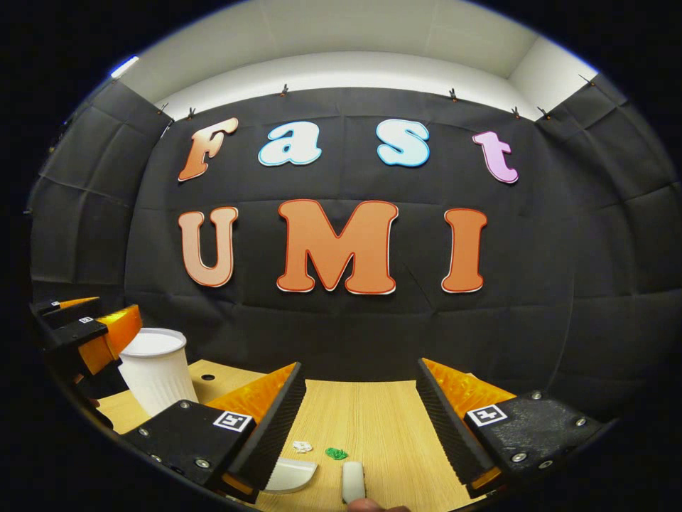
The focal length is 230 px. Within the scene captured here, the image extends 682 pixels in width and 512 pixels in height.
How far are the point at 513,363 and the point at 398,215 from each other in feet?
2.23

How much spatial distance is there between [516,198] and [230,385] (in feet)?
3.61

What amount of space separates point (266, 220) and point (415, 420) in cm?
68.2

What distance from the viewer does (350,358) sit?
56.8 centimetres

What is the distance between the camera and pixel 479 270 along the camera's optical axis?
1.792 feet

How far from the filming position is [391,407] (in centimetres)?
43.1

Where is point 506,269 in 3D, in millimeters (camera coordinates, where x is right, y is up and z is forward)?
(486, -41, 540)

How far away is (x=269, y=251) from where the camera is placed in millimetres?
587

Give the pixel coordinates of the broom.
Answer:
(352, 482)

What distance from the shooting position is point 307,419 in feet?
1.26

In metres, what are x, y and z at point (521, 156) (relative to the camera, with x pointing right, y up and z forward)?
(0.668, 0.435, 0.566)

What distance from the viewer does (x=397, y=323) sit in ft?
1.83

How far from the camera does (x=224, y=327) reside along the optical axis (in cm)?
59.9

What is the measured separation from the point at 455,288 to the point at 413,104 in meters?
0.71

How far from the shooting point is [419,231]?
56.3cm
